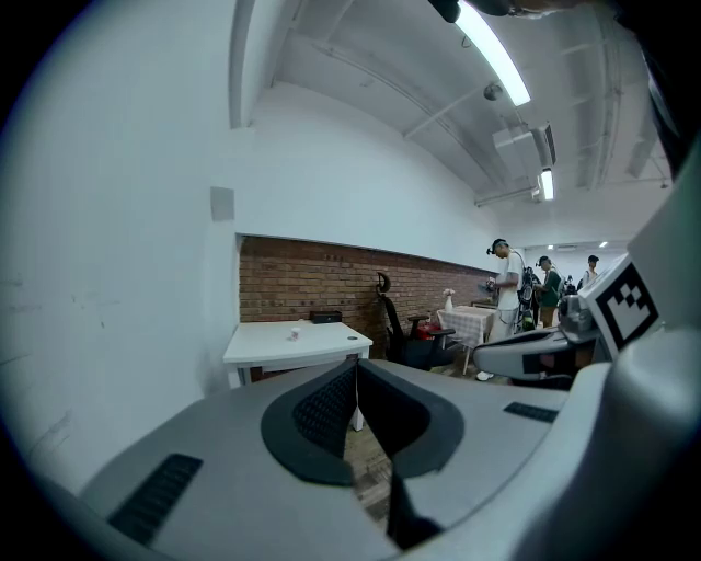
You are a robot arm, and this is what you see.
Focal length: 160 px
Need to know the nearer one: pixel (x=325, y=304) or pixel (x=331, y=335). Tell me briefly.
Between pixel (x=325, y=304) and pixel (x=331, y=335), the one that comes first in depth is pixel (x=331, y=335).
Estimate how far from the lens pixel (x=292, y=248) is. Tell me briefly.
Measured from the camera, pixel (x=292, y=248) is 132 cm away.
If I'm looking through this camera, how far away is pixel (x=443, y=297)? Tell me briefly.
In camera coordinates, pixel (x=443, y=297) has a depth of 237 cm.
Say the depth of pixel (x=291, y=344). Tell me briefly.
The depth of pixel (x=291, y=344) is 85 cm.
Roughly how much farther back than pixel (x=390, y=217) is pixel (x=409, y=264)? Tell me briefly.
The difference in camera distance, pixel (x=409, y=264) minus pixel (x=390, y=217), is 34 cm.
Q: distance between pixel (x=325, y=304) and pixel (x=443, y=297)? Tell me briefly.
The actual distance between pixel (x=325, y=304) and pixel (x=443, y=297) is close to 187 cm.
